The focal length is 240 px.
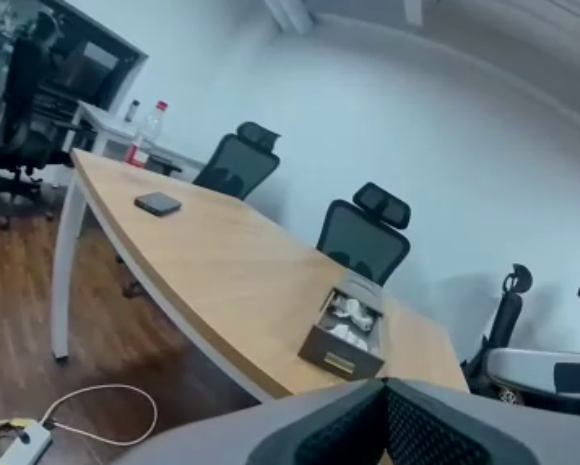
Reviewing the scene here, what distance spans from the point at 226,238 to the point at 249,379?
43.1cm

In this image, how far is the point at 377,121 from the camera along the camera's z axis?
5.926 feet

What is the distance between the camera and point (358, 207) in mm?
1337

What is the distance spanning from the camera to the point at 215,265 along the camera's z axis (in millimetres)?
482

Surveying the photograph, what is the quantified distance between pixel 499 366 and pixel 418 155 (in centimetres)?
185.1

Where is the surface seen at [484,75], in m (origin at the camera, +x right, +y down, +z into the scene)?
(1.430, -1.361, 1.402)

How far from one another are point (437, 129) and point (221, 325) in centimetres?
194.1

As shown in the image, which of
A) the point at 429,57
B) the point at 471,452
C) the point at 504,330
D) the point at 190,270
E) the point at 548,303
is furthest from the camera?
the point at 429,57

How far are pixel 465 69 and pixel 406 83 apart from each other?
0.516 m

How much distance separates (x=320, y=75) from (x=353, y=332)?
2.339m

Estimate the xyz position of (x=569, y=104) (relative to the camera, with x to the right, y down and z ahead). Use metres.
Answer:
(1.933, -1.093, 0.957)

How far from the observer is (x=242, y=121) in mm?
2432

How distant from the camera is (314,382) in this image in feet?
0.900

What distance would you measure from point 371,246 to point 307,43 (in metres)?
2.220

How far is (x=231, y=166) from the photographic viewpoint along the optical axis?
1795 millimetres

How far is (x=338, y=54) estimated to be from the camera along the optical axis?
6.737ft

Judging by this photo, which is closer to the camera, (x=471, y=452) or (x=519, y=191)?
(x=471, y=452)

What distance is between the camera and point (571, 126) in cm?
101.7

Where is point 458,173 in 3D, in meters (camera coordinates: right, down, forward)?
(1.175, -0.472, 1.467)

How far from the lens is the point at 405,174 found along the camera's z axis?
166.3cm

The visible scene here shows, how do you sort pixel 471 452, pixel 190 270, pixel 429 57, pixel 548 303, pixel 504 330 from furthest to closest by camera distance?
pixel 429 57 → pixel 548 303 → pixel 504 330 → pixel 190 270 → pixel 471 452

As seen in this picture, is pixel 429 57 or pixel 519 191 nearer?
pixel 519 191

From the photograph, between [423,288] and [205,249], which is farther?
[423,288]
